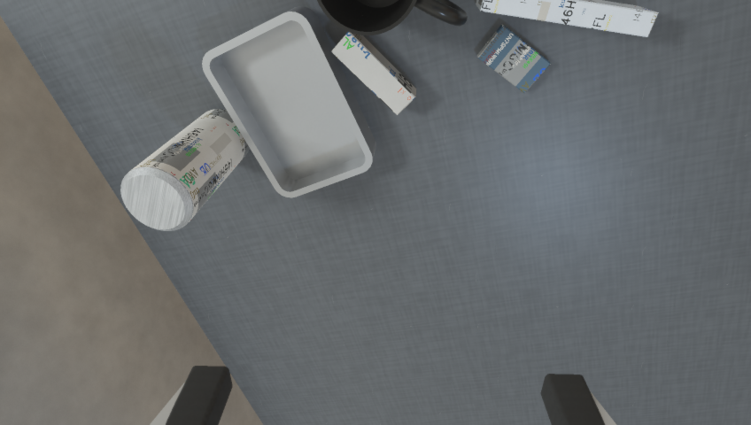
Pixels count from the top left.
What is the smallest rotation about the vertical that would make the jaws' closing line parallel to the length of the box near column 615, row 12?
roughly 8°

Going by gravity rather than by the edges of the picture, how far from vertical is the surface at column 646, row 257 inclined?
roughly 90°

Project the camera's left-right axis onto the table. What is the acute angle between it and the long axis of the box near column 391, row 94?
roughly 43°

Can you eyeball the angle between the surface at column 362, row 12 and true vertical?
roughly 7°

